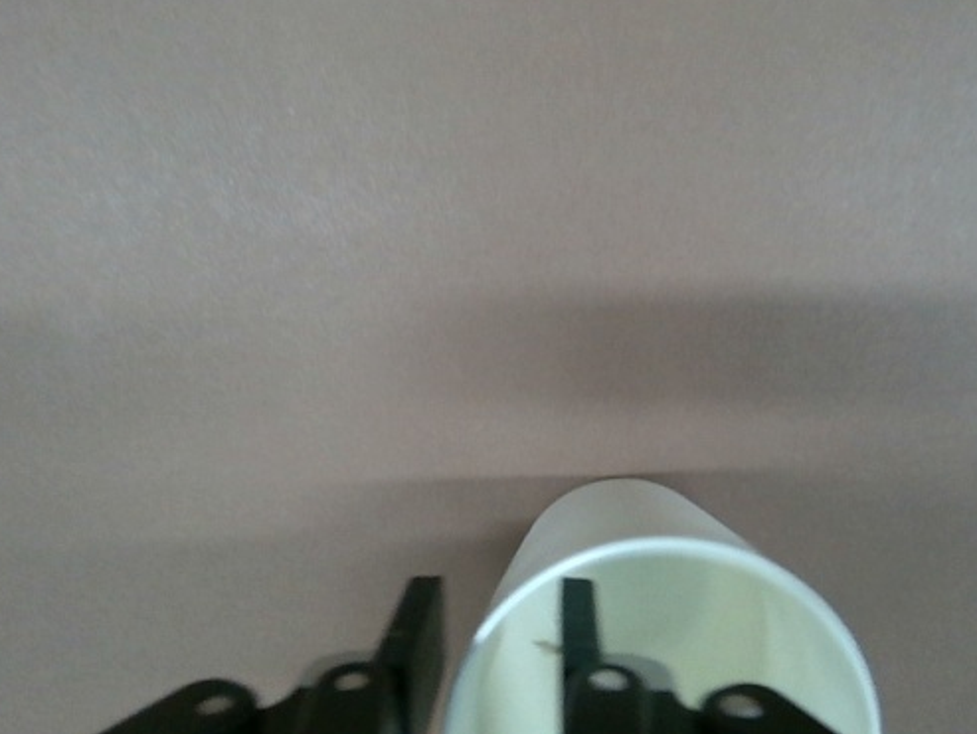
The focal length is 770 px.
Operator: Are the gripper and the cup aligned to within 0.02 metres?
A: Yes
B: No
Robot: B: No
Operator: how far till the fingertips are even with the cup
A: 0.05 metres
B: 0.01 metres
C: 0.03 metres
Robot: A: 0.05 metres
